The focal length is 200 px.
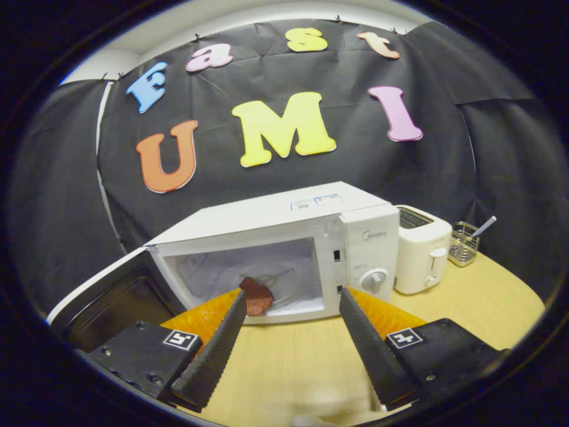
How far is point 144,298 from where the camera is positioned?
20.4cm

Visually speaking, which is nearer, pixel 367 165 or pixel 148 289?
pixel 148 289

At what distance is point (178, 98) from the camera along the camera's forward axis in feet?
1.868

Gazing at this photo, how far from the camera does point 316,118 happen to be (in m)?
0.605

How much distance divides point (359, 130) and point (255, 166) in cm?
41.7

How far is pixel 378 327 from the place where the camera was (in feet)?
0.242

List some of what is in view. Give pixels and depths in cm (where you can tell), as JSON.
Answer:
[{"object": "wire cutlery holder", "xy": [464, 242]}, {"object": "white microwave", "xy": [283, 217], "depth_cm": 26.2}, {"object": "white toaster", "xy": [422, 249], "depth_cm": 27.0}]

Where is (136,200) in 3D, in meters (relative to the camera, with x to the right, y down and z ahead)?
(-0.680, -0.073, 0.668)

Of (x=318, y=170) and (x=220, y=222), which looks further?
(x=318, y=170)

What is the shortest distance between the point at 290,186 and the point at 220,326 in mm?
605

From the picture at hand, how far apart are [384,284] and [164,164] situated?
82.3cm

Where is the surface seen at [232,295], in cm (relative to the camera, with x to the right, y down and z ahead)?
(-3.9, 7.0, 12.6)

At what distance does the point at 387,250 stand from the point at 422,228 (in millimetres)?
169

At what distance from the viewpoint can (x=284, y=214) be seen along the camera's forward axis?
0.280m

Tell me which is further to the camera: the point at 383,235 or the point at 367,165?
the point at 367,165

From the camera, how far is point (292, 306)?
31.9cm

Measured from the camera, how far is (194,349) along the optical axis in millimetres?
54

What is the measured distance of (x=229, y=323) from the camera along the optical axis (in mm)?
93
